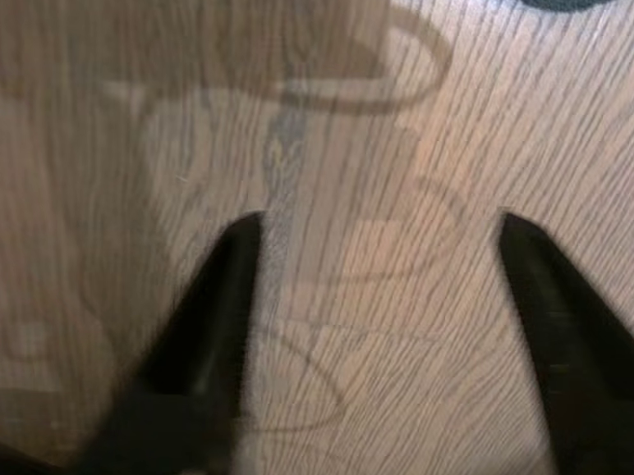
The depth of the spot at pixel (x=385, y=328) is 14.5 inches.
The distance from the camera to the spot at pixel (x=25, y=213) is 12.6 inches.
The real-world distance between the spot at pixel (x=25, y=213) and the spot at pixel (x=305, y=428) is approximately 10.3 inches.
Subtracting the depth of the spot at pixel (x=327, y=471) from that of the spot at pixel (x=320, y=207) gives -6.3 inches.
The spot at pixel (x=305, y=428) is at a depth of 17.1 inches.
